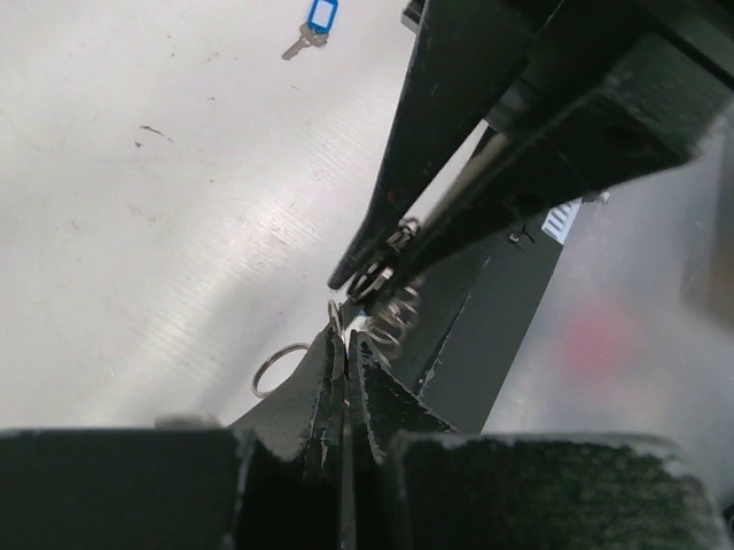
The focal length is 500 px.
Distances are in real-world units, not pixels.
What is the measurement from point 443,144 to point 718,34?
56 millimetres

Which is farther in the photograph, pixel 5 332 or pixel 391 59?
pixel 391 59

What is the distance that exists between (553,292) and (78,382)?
40.9cm

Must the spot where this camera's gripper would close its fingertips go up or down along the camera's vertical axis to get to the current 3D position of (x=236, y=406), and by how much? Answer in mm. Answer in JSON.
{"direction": "down", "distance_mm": 75}

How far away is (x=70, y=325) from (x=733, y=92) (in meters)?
0.366

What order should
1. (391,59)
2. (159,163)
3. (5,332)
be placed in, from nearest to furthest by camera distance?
(5,332)
(159,163)
(391,59)

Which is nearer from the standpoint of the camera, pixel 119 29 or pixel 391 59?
pixel 119 29

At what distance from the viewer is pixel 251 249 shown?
0.386m

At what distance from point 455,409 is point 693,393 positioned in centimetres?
28.5

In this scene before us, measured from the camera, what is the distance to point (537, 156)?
0.354 feet

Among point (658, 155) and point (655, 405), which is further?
point (655, 405)

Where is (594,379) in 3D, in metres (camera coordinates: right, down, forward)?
(0.217, 0.100, 0.480)

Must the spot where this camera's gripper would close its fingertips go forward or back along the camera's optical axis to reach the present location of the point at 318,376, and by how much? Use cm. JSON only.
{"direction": "back", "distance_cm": 4.6}

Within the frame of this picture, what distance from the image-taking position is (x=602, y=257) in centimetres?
51.8

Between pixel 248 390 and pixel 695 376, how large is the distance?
46.4 centimetres

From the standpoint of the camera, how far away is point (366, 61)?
463mm

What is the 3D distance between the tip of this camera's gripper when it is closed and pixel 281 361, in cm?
23.8

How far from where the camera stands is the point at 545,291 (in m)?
0.481

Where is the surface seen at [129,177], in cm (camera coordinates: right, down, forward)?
(-17.8, -7.3, 36.5)

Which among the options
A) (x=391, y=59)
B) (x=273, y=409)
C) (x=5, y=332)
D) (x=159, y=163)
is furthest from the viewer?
(x=391, y=59)

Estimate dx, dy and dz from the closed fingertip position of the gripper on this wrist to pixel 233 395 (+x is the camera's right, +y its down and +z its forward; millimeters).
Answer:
(-91, 68, 209)

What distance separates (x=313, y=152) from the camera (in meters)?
0.423

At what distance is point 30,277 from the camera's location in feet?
1.073

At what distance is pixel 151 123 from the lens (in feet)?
1.246

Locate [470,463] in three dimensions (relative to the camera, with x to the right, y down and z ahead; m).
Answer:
(0.007, 0.012, 0.033)

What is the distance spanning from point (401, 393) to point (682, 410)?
1.758ft

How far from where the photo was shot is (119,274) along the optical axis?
34.8cm
